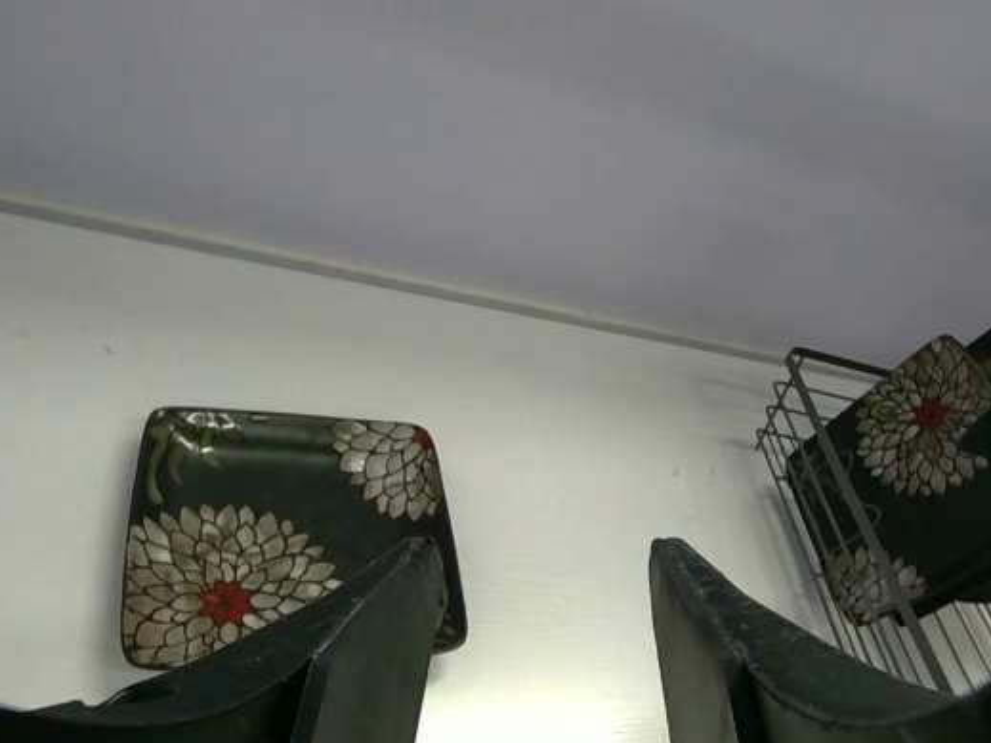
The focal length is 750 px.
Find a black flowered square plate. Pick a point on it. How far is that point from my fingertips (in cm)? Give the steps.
Where the fingertips would meet: pixel (541, 550), depth ≈ 14.9 cm
Black flowered square plate: pixel (256, 510), depth ≈ 46.3 cm
Ahead = object depth - fingertip depth = 46.3 - 14.9 = 31.4 cm
Right of the fingertips ≈ -18.9 cm
Down from the fingertips ≈ 1.0 cm
Total distance = √(ahead² + right² + down²) = √(31.4² + (-18.9)² + 1.0²) = 36.7 cm
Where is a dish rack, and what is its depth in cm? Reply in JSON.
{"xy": [967, 644], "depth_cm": 68.0}
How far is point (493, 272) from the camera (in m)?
0.748
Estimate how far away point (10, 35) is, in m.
0.517
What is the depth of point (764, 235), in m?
0.776
